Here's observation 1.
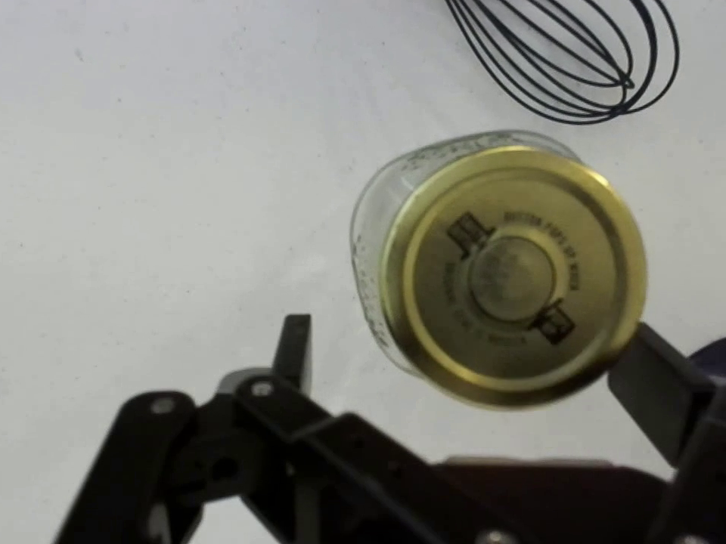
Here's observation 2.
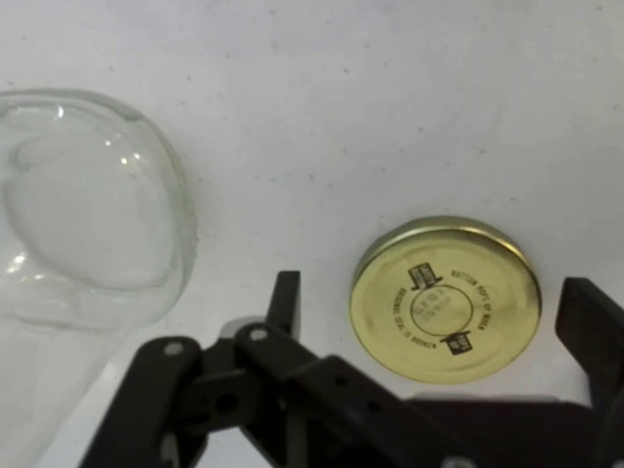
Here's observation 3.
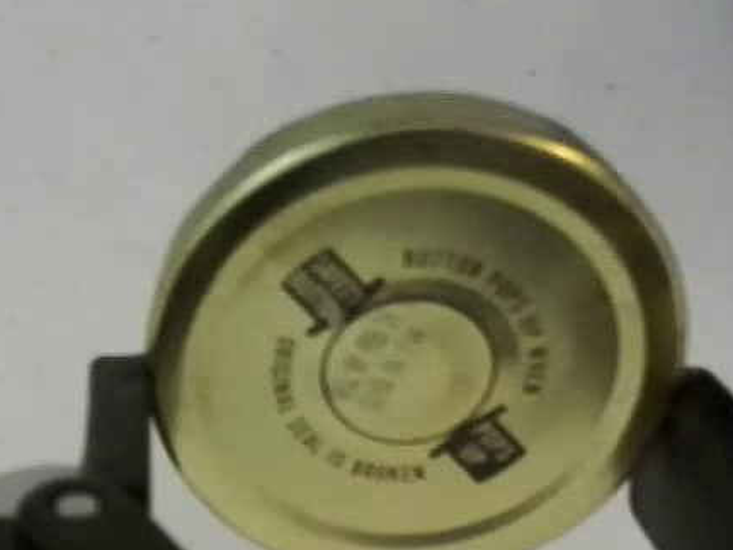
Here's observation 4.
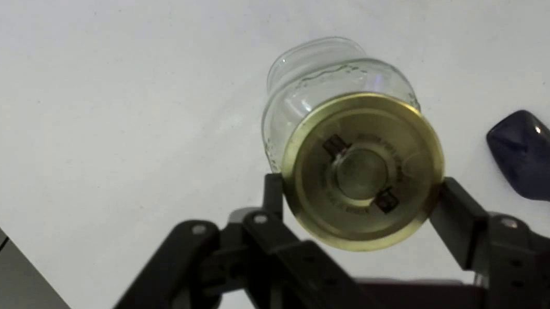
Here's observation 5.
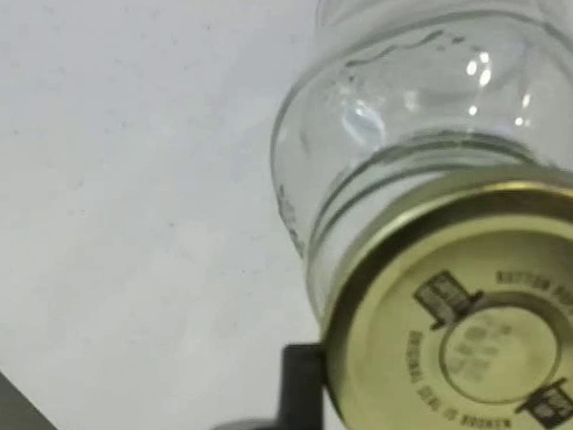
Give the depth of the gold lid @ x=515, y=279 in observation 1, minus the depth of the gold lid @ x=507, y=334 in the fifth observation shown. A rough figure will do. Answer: -3cm.
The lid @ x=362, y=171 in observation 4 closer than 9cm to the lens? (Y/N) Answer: N.
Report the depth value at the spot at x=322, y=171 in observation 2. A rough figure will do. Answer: 16cm.
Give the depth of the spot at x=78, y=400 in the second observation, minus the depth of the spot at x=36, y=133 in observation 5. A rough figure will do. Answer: -14cm.
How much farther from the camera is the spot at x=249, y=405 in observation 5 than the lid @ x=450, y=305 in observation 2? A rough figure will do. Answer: 28cm.
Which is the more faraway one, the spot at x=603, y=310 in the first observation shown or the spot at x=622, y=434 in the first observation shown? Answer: The spot at x=622, y=434 in the first observation shown.
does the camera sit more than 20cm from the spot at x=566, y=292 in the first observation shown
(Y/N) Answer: N.
